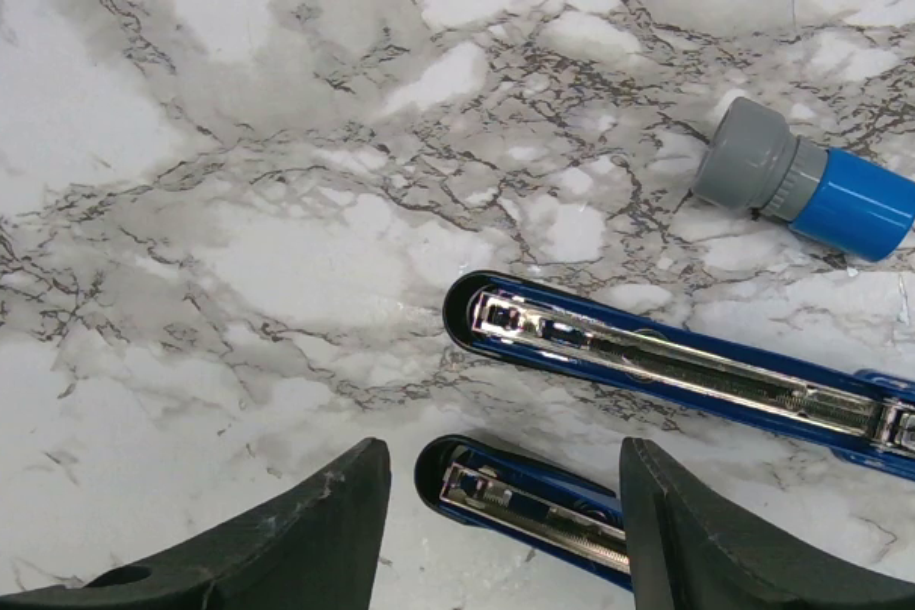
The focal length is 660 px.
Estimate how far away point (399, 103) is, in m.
0.236
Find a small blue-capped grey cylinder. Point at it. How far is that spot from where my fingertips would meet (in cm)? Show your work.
Where the fingertips would meet: at (507, 452), depth ~ 14.9 cm
Small blue-capped grey cylinder: at (846, 203), depth ~ 19.7 cm
Forward = object depth - fingertip depth = 19.7 - 14.9 = 4.8 cm
Right of the fingertips ~ 10.0 cm
Down from the fingertips ~ -6.9 cm
Total distance = sqrt(forward**2 + right**2 + down**2) = sqrt(4.8**2 + 10.0**2 + (-6.9)**2) = 13.1 cm
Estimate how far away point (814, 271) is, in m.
0.224
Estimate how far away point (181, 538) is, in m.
0.254
